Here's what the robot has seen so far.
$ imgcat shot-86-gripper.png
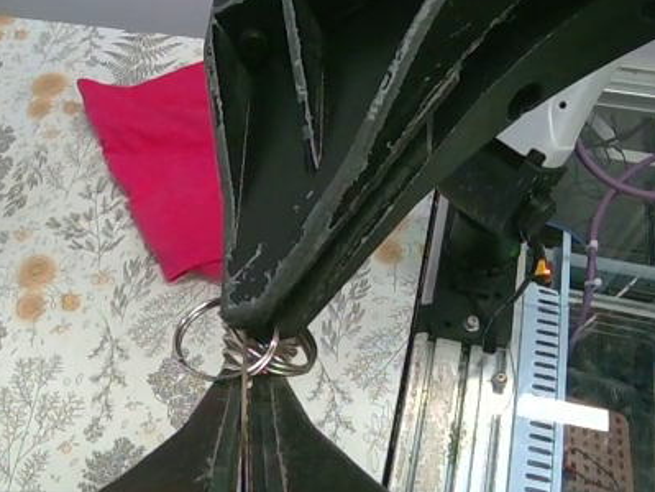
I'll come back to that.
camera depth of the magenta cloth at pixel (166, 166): 662 millimetres.
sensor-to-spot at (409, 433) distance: 523 millimetres.
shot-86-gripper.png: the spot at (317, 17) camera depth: 159 millimetres.
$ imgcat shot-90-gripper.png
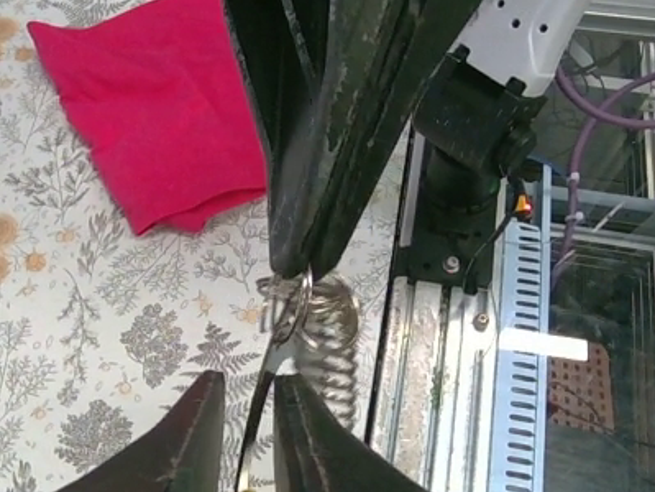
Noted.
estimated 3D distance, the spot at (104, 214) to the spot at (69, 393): 176 millimetres.
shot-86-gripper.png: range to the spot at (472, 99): 145 millimetres.
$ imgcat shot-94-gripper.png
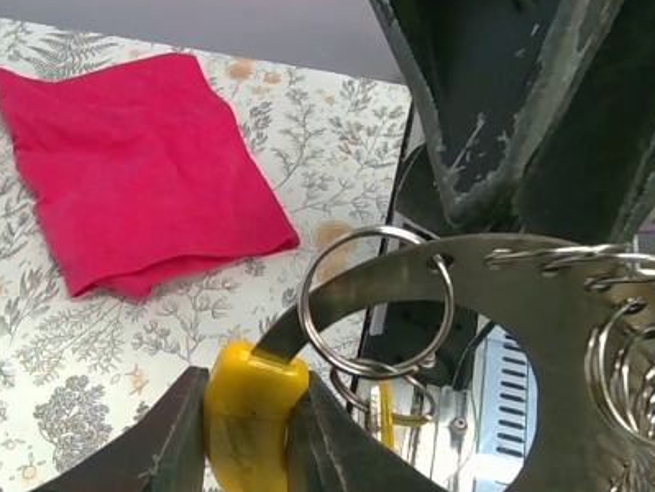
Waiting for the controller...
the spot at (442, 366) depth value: 480 millimetres.
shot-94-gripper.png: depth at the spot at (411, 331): 497 millimetres.
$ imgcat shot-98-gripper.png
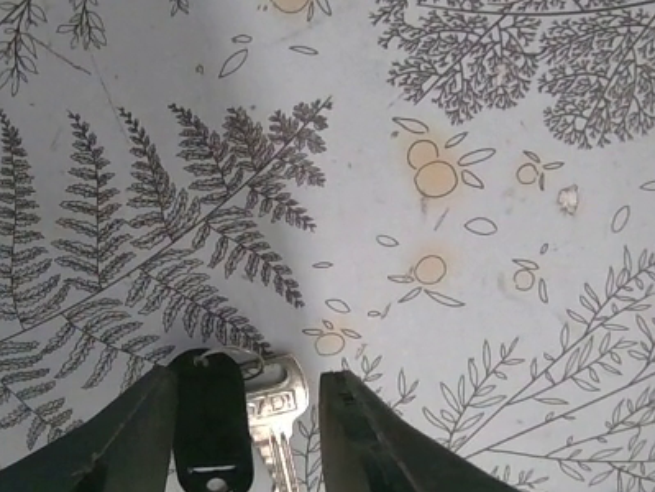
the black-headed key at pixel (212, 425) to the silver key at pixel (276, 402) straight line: 19 millimetres.
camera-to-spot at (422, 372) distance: 181 millimetres.
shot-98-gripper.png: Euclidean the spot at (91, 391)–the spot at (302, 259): 69 millimetres.
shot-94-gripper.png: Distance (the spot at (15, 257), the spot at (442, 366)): 359 millimetres.
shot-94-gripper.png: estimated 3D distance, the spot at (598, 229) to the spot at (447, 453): 355 millimetres.
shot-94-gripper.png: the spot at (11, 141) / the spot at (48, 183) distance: 101 millimetres.
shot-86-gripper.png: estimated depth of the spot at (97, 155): 700 millimetres.
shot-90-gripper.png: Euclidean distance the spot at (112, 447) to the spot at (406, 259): 294 millimetres.
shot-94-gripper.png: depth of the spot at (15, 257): 516 millimetres.
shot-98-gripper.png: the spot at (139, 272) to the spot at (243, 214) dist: 31 millimetres.
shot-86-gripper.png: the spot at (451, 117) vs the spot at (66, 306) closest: The spot at (451, 117).
